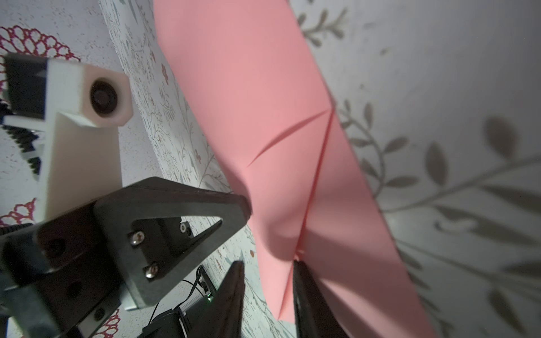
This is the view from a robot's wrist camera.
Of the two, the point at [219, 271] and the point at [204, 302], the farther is the point at [204, 302].
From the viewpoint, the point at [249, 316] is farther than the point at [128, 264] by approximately 13 centimeters.
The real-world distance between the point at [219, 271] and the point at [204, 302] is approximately 15 centimeters.
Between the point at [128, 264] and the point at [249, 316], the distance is 19 centimeters.
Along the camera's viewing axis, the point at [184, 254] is 12 centimeters out.
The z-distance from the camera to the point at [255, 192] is 11 centimeters.
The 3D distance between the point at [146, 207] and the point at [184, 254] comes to 4 centimeters.
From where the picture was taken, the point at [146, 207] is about 10 centimeters away.
